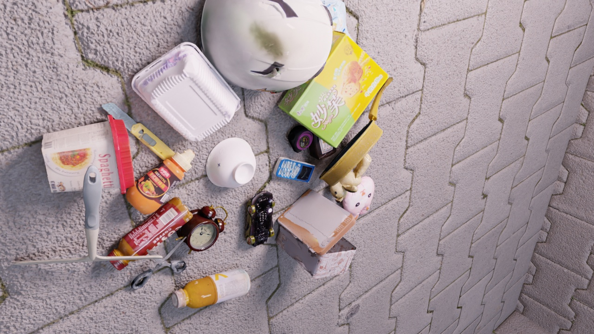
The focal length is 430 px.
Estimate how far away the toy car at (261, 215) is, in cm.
104.1
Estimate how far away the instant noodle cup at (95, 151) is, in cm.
70.0
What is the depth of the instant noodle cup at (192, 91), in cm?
76.9
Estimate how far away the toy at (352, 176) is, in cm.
115.7
